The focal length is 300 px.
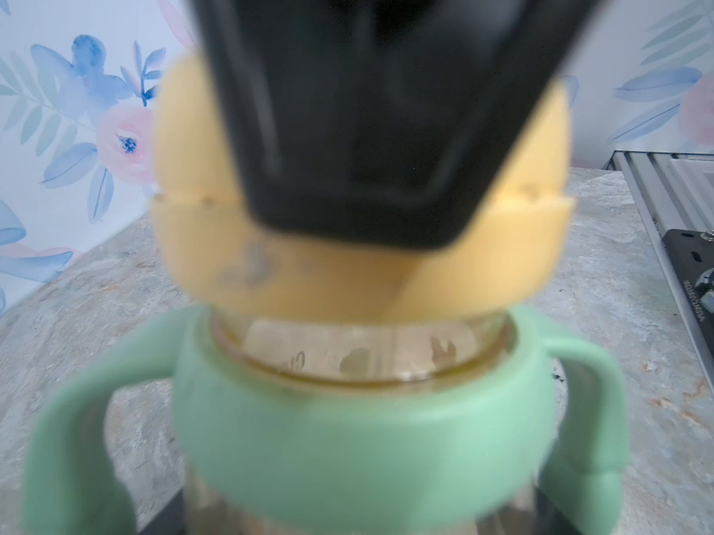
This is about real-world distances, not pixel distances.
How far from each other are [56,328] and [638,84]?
0.792m

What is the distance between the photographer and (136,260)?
416 millimetres

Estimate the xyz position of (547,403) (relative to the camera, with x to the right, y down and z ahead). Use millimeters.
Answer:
(37, 25, 57)

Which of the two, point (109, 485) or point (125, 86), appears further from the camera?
point (125, 86)

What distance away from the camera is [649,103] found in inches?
16.42

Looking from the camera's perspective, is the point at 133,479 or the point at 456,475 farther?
the point at 133,479

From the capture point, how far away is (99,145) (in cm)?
47.0

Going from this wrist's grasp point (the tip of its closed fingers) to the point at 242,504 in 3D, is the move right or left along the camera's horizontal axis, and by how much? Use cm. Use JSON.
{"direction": "left", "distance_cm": 2.0}

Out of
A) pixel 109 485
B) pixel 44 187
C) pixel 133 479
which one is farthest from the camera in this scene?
pixel 44 187

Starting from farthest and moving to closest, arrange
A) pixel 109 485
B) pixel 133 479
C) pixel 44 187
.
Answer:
pixel 44 187
pixel 133 479
pixel 109 485

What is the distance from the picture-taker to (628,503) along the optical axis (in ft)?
0.588

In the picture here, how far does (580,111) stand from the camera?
45.7 cm

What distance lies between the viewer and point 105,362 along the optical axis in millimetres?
56

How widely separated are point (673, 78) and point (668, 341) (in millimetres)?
361

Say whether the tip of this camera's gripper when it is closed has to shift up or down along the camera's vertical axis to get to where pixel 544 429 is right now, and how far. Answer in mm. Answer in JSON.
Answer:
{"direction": "up", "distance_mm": 23}

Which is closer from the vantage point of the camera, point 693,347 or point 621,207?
point 693,347

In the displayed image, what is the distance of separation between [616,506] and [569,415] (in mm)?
23

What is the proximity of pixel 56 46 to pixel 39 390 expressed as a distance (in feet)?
1.383

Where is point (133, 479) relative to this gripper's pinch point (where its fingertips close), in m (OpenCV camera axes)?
(-0.167, 0.096, 0.127)

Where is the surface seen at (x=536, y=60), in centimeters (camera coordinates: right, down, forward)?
(1.9, -2.0, 3.1)

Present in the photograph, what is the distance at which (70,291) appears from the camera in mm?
386

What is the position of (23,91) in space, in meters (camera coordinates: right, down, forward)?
(-0.425, -0.211, 0.390)

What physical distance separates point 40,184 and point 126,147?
12.9cm

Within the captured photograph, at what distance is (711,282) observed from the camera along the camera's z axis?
257 millimetres

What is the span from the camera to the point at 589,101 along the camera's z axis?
1.459ft

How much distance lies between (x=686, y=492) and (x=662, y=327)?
0.424 ft

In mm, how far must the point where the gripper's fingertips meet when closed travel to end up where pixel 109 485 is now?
63
